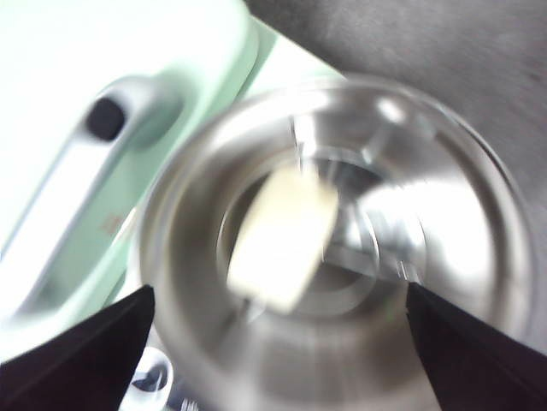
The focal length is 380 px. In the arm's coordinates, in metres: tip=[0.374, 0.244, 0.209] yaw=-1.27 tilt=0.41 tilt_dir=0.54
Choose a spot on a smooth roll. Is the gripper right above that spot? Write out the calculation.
Smooth roll: pixel (282, 235)
Where the gripper would land: (292, 273)
Gap right in the picture: about -0.005 m
Gap up in the picture: about 0.017 m
Picture right, in the arm's axes = (cos(yaw), sin(yaw)) = (cos(-1.27), sin(-1.27)) = (0.296, -0.955)
Picture up, in the arm's axes = (-sin(yaw), cos(yaw)) = (0.955, 0.296)
Move = gap right * picture right + gap up * picture up = -0.005 * (0.296, -0.955) + 0.017 * (0.955, 0.296) = (0.015, 0.010) m
Goal = tip + move = (0.374, 0.244) + (0.015, 0.010) = (0.389, 0.254) m
Distance to move = sqrt(0.015^2 + 0.010^2) = 0.018 m
Lined up (within 0.02 m)? 0.018 < 0.02, so yes
